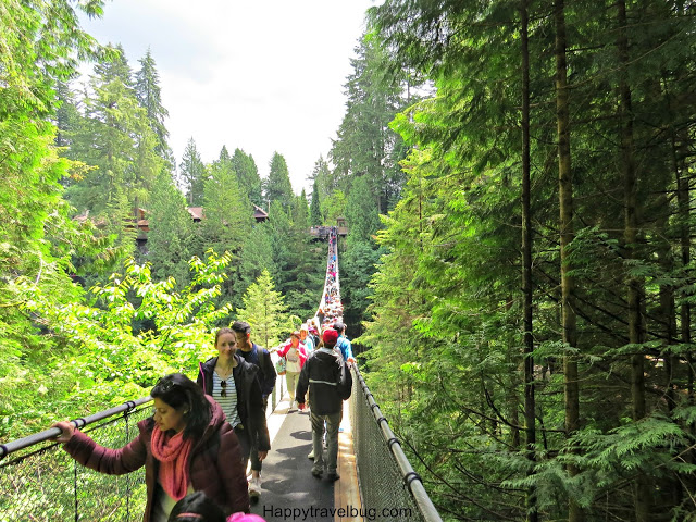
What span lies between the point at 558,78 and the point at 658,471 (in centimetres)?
264

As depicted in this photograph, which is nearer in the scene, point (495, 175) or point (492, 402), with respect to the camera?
point (492, 402)

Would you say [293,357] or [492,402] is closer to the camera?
[492,402]

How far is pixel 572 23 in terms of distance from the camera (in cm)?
296

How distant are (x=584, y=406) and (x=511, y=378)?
661 mm

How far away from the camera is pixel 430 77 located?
12.0 feet

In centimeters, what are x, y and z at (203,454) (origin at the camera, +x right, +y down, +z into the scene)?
(-58, 77, 159)

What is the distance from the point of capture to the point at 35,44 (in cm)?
575

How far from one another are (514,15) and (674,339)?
104 inches

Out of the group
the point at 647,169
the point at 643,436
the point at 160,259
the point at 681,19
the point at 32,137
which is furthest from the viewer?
the point at 160,259

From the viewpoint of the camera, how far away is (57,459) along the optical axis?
3070 millimetres

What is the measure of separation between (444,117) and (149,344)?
183 inches

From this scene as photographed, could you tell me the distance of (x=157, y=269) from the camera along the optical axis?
3189 centimetres

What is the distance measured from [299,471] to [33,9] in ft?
22.8

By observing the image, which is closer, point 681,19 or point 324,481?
point 681,19

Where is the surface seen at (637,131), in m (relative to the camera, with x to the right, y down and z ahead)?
(2.29, -1.02, 3.12)

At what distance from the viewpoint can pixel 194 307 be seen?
6152mm

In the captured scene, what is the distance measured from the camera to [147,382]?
5156 mm

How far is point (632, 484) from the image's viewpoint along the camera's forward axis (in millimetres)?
2830

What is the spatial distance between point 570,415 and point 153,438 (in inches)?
109

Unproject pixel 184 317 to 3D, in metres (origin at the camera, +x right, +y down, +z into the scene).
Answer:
(-2.37, 0.81, 5.74)

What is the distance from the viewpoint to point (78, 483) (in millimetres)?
3102

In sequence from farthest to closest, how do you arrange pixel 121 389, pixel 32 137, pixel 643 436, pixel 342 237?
pixel 342 237, pixel 32 137, pixel 121 389, pixel 643 436
